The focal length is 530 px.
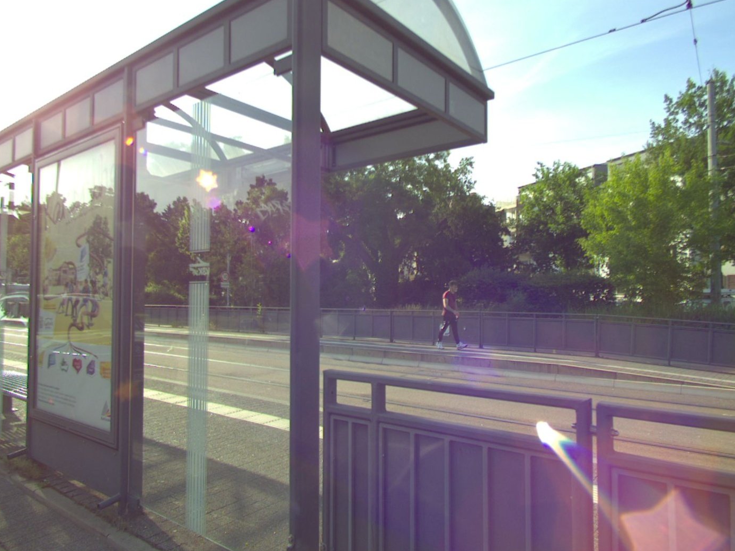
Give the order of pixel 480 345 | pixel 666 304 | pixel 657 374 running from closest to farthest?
pixel 657 374, pixel 480 345, pixel 666 304

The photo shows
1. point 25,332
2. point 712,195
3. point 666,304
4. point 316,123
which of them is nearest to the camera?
point 316,123

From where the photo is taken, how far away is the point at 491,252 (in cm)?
3156

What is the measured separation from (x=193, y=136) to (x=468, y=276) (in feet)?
85.8

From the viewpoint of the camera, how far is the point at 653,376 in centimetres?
957

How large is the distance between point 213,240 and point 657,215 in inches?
892

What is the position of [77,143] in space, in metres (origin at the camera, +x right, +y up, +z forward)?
(-1.89, 0.83, 3.30)

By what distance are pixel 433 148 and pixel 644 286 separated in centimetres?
2108

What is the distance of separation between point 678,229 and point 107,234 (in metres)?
25.2

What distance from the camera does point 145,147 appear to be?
3.00 meters

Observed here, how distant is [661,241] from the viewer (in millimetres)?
22052

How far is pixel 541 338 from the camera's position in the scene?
44.0 ft

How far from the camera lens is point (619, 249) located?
24007 millimetres

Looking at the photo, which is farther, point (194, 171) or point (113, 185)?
point (113, 185)

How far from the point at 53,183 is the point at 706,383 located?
990cm

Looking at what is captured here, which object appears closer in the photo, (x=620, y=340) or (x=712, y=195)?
(x=620, y=340)

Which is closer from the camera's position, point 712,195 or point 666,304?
point 666,304

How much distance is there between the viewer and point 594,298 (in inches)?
979

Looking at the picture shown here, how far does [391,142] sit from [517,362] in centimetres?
783

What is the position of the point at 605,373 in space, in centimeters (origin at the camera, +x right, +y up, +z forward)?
(425, -172, 989)

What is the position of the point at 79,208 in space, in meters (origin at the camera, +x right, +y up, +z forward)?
(-1.86, 0.42, 3.27)

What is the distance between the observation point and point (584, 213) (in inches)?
1063

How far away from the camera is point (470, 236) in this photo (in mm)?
32376
